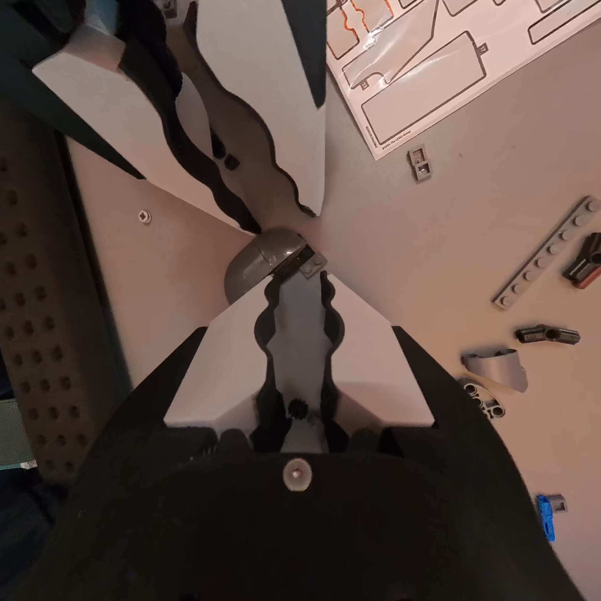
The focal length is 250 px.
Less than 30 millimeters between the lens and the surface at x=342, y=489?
No.

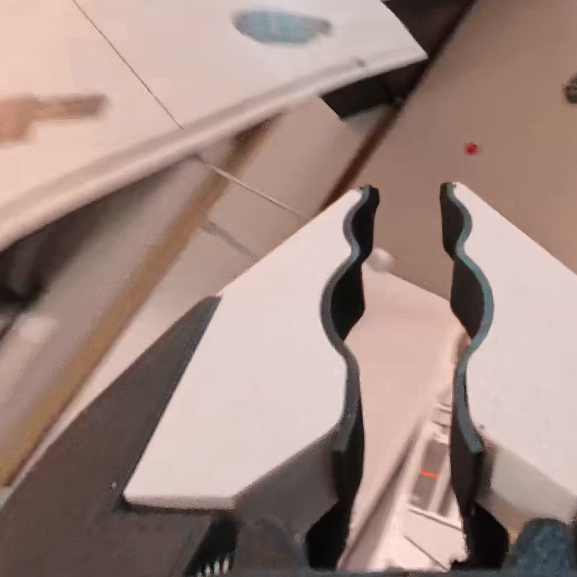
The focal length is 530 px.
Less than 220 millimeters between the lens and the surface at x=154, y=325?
No.

